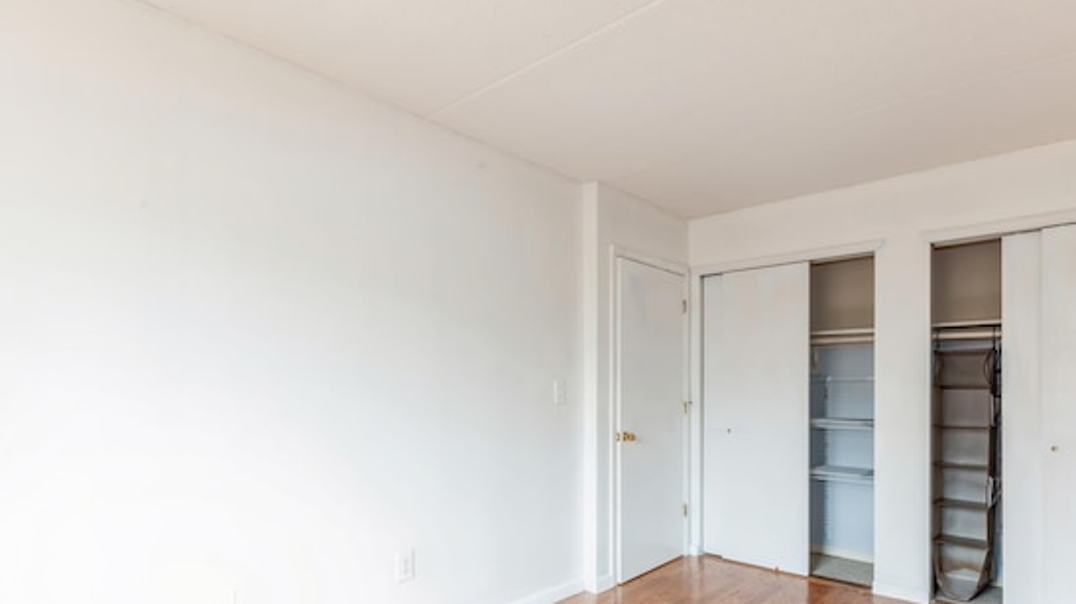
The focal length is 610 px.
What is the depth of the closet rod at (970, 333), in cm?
338.8
